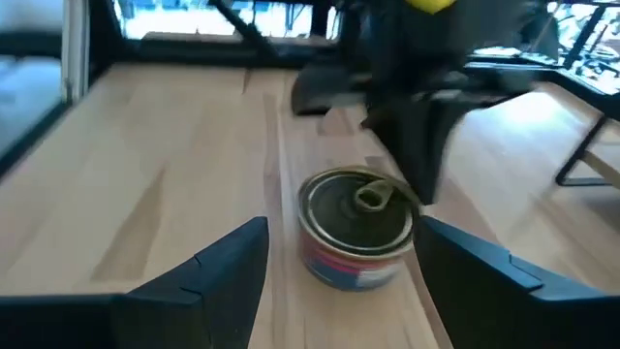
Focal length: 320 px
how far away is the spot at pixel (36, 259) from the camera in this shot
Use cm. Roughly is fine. 20 cm
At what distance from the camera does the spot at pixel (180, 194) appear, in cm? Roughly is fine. 26 cm
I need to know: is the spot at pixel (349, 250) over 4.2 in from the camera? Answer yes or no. yes
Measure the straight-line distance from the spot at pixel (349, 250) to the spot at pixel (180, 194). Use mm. 159 mm
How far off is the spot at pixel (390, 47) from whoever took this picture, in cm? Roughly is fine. 22 cm
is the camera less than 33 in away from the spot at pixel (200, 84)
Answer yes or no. yes
